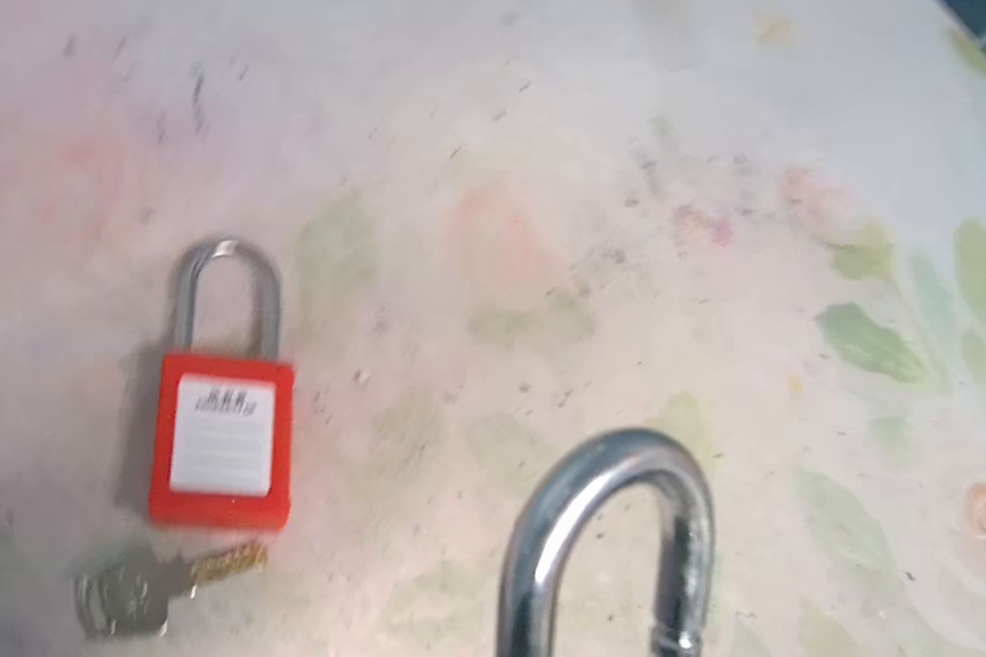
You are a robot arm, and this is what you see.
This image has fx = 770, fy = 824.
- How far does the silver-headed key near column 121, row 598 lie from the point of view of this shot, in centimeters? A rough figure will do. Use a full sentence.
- Relative to the camera, the silver-headed key near column 121, row 598 sits at a depth of 22 cm.
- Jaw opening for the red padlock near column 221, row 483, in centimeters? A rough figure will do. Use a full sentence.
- The breadth of the red padlock near column 221, row 483 is about 4 cm.
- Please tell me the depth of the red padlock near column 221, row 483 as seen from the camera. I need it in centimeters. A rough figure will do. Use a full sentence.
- From the viewpoint of this photo, the red padlock near column 221, row 483 is 21 cm away.
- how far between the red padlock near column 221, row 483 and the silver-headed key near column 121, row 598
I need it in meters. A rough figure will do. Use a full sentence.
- The red padlock near column 221, row 483 and the silver-headed key near column 121, row 598 are 0.04 m apart.
